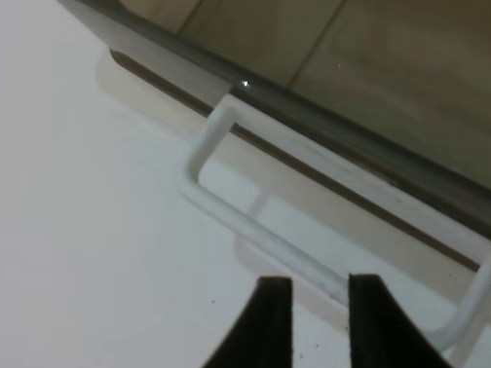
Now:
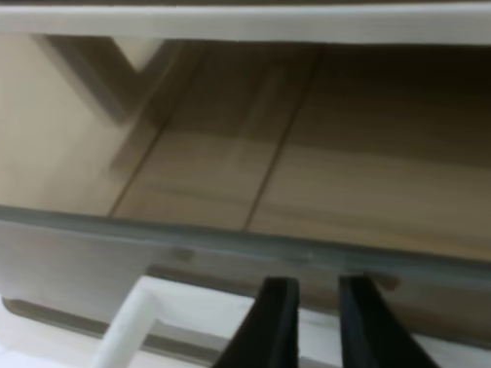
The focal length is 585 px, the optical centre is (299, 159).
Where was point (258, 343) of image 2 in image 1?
on the gripper
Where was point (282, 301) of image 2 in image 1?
on the gripper
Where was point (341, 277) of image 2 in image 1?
on the gripper
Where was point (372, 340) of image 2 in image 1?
on the gripper
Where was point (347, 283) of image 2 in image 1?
on the gripper
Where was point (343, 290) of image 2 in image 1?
on the gripper
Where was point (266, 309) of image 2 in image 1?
on the gripper
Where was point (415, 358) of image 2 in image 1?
on the gripper
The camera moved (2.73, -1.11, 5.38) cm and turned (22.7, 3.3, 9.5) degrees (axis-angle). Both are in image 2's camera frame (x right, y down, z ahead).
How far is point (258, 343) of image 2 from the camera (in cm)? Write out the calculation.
Match in image 1: it moves with the camera, so can't triangulate
Depth ≈ 8.9 cm
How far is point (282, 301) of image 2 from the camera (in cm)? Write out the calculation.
Match in image 1: it moves with the camera, so can't triangulate
Depth ≈ 10.3 cm
